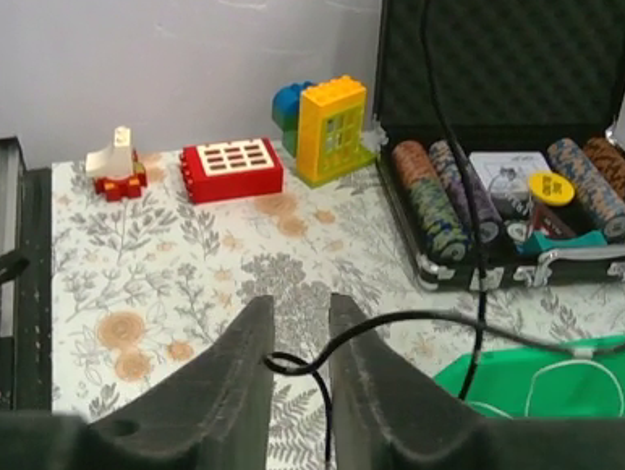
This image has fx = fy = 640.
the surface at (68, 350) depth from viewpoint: 51.0 centimetres
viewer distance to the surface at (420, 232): 60.9 centimetres
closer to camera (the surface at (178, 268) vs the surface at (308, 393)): the surface at (308, 393)
